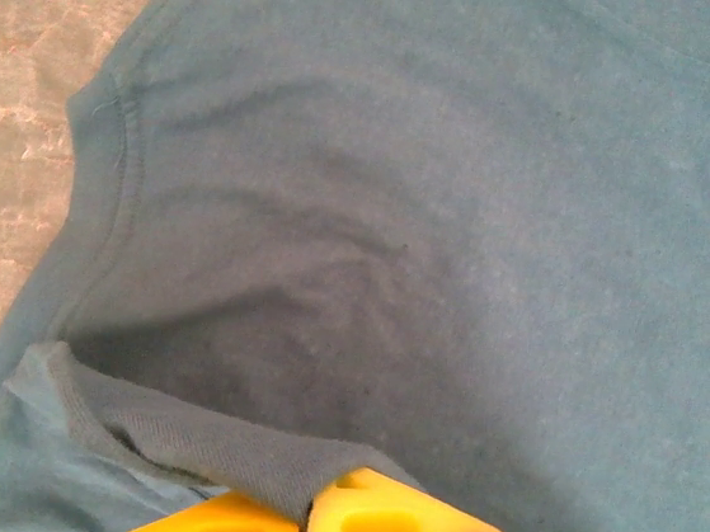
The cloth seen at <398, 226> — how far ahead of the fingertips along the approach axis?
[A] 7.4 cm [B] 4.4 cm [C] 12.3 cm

C

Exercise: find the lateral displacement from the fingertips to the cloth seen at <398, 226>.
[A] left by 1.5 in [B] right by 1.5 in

B

